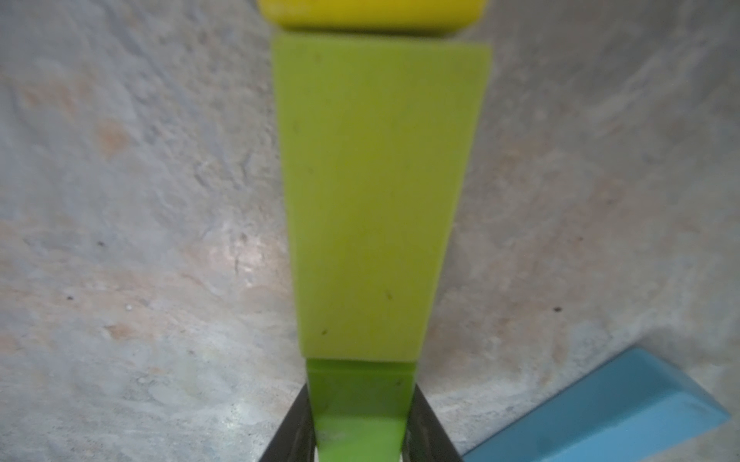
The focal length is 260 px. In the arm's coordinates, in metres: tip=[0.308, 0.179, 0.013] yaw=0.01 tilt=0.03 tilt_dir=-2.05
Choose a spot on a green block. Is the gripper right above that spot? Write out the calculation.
Green block: at (360, 412)
Where the gripper would land: (360, 392)
Error right in the image ≈ 0.000 m
Error up in the image ≈ 0.014 m, ignoring height (the point only appears below the landing spot because of the viewpoint)
Image right, in the arm's axes = (cos(yaw), sin(yaw)) = (cos(0.01), sin(0.01)) = (1.000, 0.010)
Image up, in the arm's axes = (-sin(yaw), cos(yaw)) = (-0.010, 1.000)
Move = error right × image right + error up × image up = 0.000 × (1.000, 0.010) + 0.014 × (-0.010, 1.000) = (0.000, 0.014) m
New position = tip + move = (0.308, 0.179) + (0.000, 0.014) = (0.308, 0.193) m
Distance to move = √(0.000² + 0.014²) = 0.014 m
Lined up (within 0.02 m)? 0.014 < 0.02, so yes
